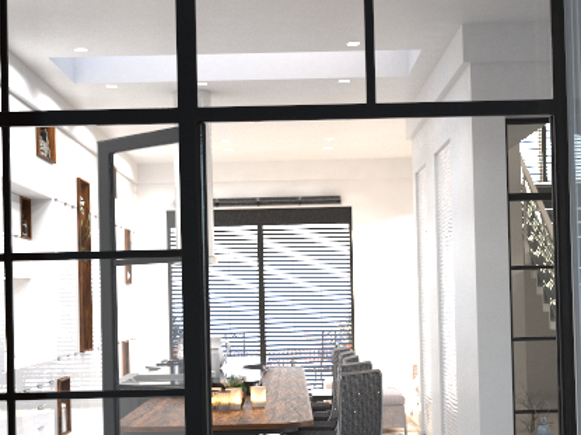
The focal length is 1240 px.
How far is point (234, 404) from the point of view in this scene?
7.19 m

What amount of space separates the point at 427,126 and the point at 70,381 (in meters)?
7.49

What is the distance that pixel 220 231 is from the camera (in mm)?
17346

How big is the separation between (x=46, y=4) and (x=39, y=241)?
88 centimetres

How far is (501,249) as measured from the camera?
8.76 metres

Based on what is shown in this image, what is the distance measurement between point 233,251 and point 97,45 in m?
12.9

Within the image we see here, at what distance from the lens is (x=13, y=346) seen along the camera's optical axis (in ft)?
15.0

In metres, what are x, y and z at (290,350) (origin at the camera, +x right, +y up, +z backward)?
(0.00, -1.85, -17.23)

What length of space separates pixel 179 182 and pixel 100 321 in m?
0.59

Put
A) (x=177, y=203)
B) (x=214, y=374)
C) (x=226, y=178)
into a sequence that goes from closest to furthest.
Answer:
1. (x=177, y=203)
2. (x=214, y=374)
3. (x=226, y=178)

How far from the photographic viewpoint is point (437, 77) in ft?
15.2

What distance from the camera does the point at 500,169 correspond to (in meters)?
8.80

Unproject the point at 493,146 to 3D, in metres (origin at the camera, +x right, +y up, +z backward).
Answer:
(1.44, 0.50, -8.81)

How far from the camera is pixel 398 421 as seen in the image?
42.0 ft

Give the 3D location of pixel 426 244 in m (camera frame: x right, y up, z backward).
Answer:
(1.34, -0.26, -12.18)

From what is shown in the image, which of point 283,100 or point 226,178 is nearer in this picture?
point 283,100

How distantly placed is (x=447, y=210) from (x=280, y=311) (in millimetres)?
7249

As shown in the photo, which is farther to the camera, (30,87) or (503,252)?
(503,252)

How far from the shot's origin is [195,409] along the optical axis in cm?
454

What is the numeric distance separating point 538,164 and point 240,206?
28.1ft

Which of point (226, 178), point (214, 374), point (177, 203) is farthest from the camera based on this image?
point (226, 178)

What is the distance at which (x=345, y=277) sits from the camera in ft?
56.7
